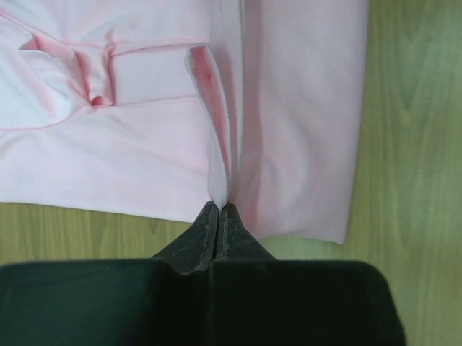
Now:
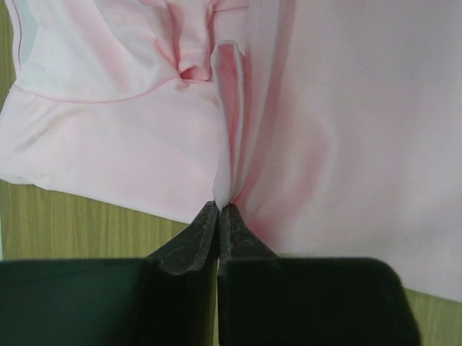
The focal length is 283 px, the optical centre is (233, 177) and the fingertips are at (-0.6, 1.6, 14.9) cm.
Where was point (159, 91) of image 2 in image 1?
[76, 116]
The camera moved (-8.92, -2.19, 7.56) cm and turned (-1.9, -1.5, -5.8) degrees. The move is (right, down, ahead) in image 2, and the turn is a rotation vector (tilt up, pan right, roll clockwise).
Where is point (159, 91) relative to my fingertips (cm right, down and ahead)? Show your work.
In image 1: (76, 116)
Lens distortion: small
With the camera's turn undone = (76, 116) rotated by (1.9, 1.5, 5.8) degrees = (92, 92)
Shift in x = 92 - 159 = -67 px
Pixels from centre = 92 - 233 = -141 px
Depth = (focal length * move right - pixels from centre * move ahead) / shift = (283 * (-8.92) - (-141) * 7.56) / (-67) = (-2524.36 - (-1065.96)) / (-67) = -1458.4 / (-67) = 21.8 cm
Right of the camera = (x - centre x) * depth / focal length = (159 - 233) * 21.8 / 283 = -5.7 cm
Down from the camera = (y - centre y) * depth / focal length = (91 - 177) * 21.8 / 283 = -6.6 cm
From the fingertips = (right, down, depth) - fingertips = (-5.7, -6.6, 21.8) - (-0.6, 1.6, 14.9) = (-5.1, -8.2, 6.9) cm
Between the fingers? no
